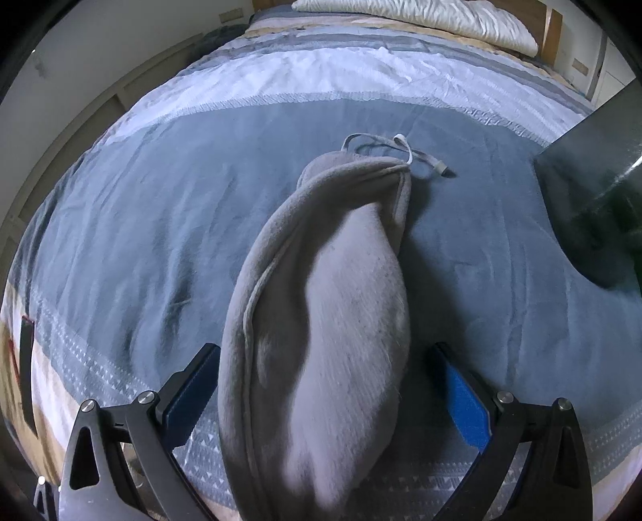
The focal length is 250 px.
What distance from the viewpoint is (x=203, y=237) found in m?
0.122

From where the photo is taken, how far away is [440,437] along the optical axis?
0.073 metres

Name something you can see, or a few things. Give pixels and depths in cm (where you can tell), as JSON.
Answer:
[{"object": "pillow", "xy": [421, 15]}, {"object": "grey pouch", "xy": [321, 328], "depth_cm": 8.1}]

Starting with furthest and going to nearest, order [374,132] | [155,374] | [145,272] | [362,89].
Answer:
[362,89] → [374,132] → [145,272] → [155,374]

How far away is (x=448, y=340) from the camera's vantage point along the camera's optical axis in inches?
3.50

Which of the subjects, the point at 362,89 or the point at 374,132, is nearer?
the point at 374,132

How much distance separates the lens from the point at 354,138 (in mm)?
149

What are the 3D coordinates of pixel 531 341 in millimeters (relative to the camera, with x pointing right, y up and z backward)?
(93, -30, -83)

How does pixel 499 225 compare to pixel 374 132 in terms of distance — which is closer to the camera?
pixel 499 225

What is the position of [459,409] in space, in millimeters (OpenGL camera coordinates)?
(45, -46, -68)

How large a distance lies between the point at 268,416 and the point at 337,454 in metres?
0.028

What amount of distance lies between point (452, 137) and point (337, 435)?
19.4 cm

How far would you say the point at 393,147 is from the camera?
0.142 meters

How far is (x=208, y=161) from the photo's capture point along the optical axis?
15.4cm

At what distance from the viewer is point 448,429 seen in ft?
0.244

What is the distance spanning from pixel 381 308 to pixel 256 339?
44 mm

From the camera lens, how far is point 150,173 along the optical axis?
6.31 inches

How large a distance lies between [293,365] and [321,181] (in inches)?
2.94
